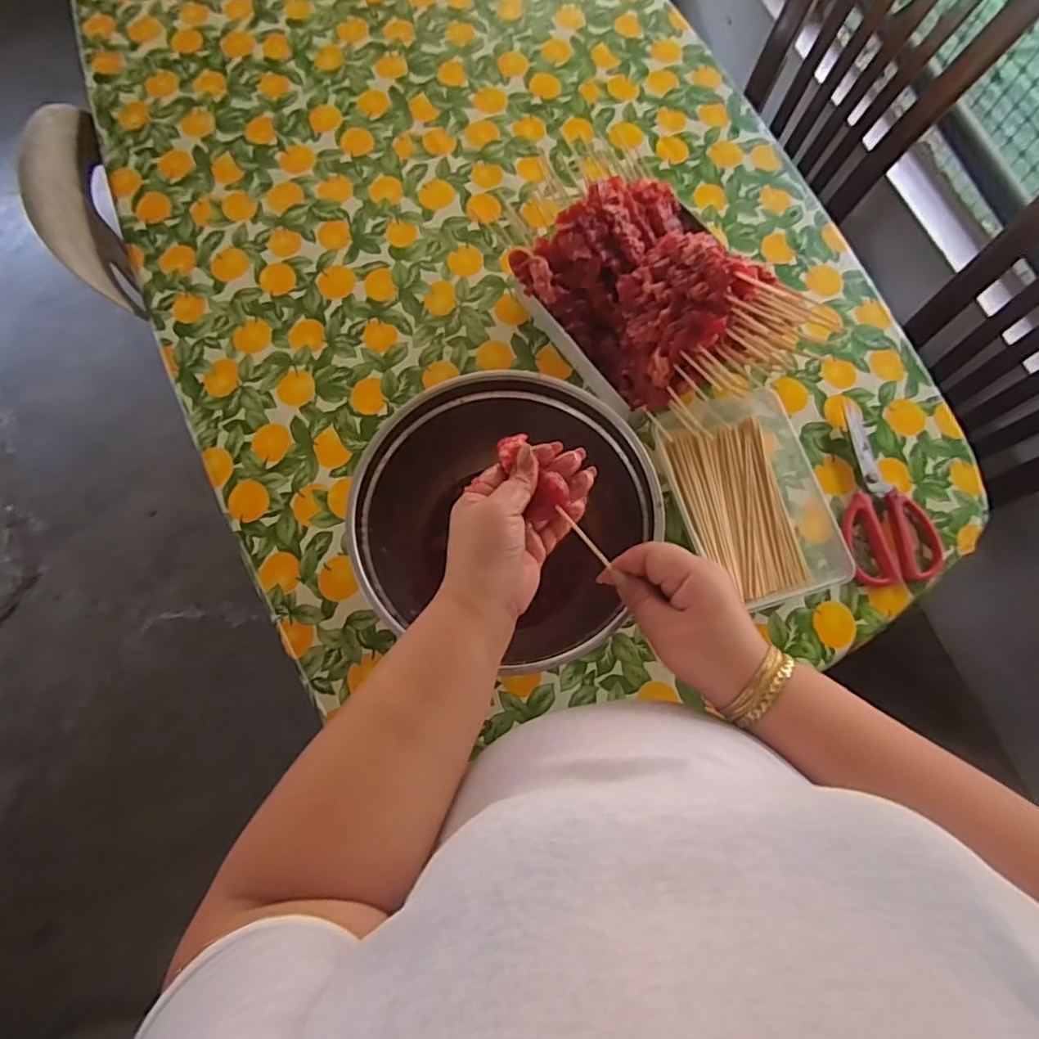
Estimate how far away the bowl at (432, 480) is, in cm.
58.7
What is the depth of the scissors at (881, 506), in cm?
67.8
